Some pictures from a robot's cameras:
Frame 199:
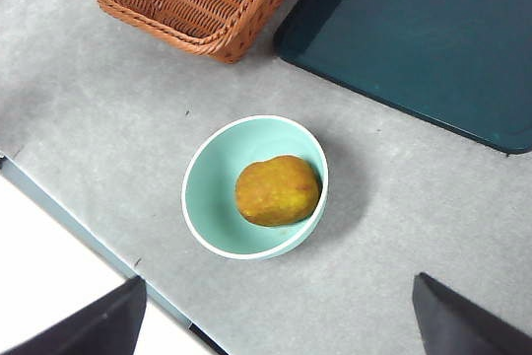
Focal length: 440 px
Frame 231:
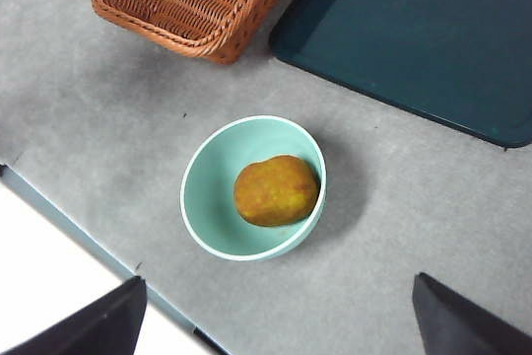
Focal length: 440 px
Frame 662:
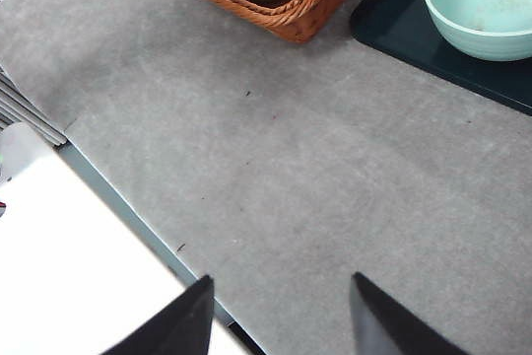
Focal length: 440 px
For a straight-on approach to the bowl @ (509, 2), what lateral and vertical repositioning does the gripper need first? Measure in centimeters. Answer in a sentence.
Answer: The in-plane displacement between the gripper axis and the bowl @ (509, 2) amounts to 19 cm to the right and 8 cm up.
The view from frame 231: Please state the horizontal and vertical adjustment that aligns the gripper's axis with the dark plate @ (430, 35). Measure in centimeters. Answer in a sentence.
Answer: For the TCP to aim directly at the dark plate @ (430, 35), the required in-plane correction is 14 cm to the right and 5 cm up.
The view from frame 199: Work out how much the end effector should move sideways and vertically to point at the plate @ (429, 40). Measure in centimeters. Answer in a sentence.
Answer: To line the gripper up with the plate @ (429, 40), it should move 14 cm to the right and 5 cm up.
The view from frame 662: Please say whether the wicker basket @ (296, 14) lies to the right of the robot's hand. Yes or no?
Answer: yes
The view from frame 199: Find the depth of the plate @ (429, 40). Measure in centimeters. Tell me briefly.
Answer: The plate @ (429, 40) is at a depth of 41 cm.
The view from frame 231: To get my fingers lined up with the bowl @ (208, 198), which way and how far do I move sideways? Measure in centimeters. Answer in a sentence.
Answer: The left-right offset of the bowl @ (208, 198) with respect to the end effector is 6 cm to the left.
